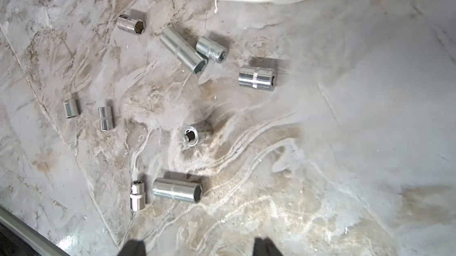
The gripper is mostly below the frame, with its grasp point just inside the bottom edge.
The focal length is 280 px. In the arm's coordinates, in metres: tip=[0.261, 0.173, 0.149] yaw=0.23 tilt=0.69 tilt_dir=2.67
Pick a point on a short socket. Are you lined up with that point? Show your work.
Short socket: at (106, 116)
Where the gripper would land, going straight down: (297, 162)
Error right in the image: about -0.200 m
Error up in the image: about 0.022 m
Image right, in the arm's axes = (cos(yaw), sin(yaw)) = (cos(0.23), sin(0.23)) = (0.974, 0.228)
Image up, in the arm's axes = (-sin(yaw), cos(yaw)) = (-0.228, 0.974)
Move = error right * image right + error up * image up = -0.200 * (0.974, 0.228) + 0.022 * (-0.228, 0.974) = (-0.200, -0.024) m
Target = tip + move = (0.261, 0.173) + (-0.200, -0.024) = (0.061, 0.149) m
Distance to move = sqrt((-0.200)^2 + (-0.024)^2) = 0.201 m
Lined up (within 0.02 m)? 0.201 >= 0.02, so no
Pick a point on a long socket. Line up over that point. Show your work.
Long socket: at (171, 39)
Where the gripper would land, going straight down: (297, 162)
Error right in the image: about -0.106 m
Error up in the image: about 0.092 m
Image right, in the arm's axes = (cos(yaw), sin(yaw)) = (cos(0.23), sin(0.23)) = (0.974, 0.228)
Image up, in the arm's axes = (-sin(yaw), cos(yaw)) = (-0.228, 0.974)
Move = error right * image right + error up * image up = -0.106 * (0.974, 0.228) + 0.092 * (-0.228, 0.974) = (-0.124, 0.065) m
Target = tip + move = (0.261, 0.173) + (-0.124, 0.065) = (0.137, 0.238) m
Distance to move = sqrt((-0.124)^2 + 0.065^2) = 0.140 m
Lined up already (within 0.02 m)? 0.140 >= 0.02, so no
